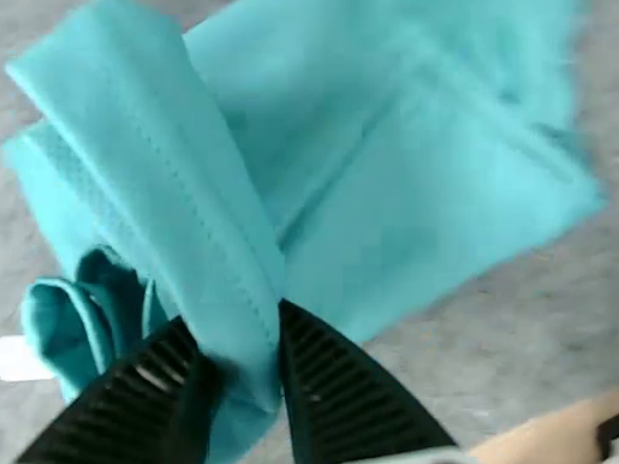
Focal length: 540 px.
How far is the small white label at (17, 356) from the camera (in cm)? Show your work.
Actual size ≈ 2.1 cm
Edge pixels: (9, 335), (27, 380)
Apparent size = sqrt((27 - 9)^2 + (380 - 335)^2) = 48 px
Depth = focal length * actual size / apparent size = 540 * 2.1 / 48 = 23.6 cm
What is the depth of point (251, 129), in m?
0.21
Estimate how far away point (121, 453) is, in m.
0.08
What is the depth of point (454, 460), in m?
0.08
